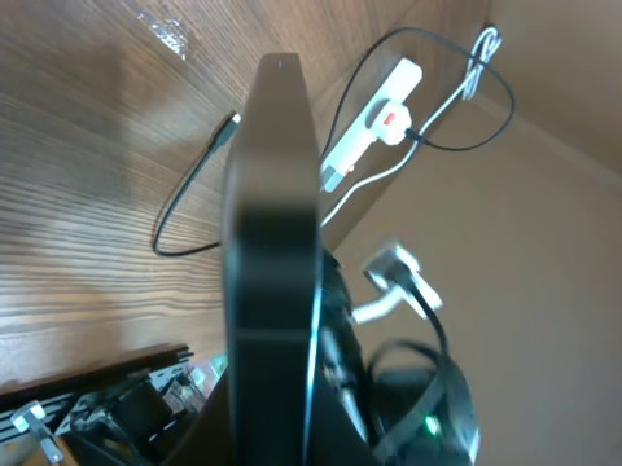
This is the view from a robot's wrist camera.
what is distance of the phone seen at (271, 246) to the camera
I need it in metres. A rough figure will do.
0.05 m.

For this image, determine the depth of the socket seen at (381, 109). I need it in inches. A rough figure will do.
About 22 in from the camera.

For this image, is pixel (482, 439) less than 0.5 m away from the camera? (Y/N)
N

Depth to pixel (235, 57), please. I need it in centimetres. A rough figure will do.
Roughly 32 cm from the viewpoint.

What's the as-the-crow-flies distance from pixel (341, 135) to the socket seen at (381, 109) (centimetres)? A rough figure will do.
It's about 6 cm.

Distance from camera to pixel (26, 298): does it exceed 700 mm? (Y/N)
N

